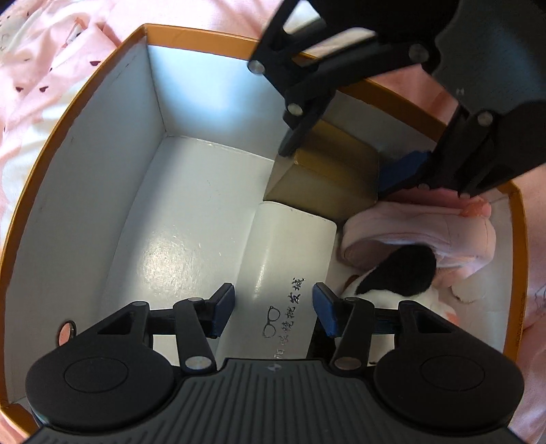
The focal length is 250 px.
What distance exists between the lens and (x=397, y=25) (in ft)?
0.205

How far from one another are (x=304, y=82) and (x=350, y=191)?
0.074 m

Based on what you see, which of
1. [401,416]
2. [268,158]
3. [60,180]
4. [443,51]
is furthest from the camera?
[268,158]

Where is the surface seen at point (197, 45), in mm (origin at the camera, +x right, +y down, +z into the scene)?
(-50, -117, 127)

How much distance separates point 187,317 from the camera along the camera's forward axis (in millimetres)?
86

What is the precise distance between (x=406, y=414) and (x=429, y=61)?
0.114 metres

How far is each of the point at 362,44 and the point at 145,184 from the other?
17.9cm

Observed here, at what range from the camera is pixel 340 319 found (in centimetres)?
10.4

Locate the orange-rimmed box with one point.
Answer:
[117, 108]

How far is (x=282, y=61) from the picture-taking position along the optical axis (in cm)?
11.2

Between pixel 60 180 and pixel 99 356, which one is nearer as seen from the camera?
pixel 99 356

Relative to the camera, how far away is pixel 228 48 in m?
0.129

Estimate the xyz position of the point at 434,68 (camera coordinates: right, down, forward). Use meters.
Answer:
(0.061, -0.062, 0.069)

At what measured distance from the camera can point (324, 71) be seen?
10.2 cm

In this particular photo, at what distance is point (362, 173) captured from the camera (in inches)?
6.44

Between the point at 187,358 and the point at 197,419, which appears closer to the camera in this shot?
the point at 197,419

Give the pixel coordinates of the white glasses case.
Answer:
(290, 260)

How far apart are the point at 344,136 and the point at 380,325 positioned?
0.128m

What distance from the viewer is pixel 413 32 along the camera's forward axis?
0.202ft
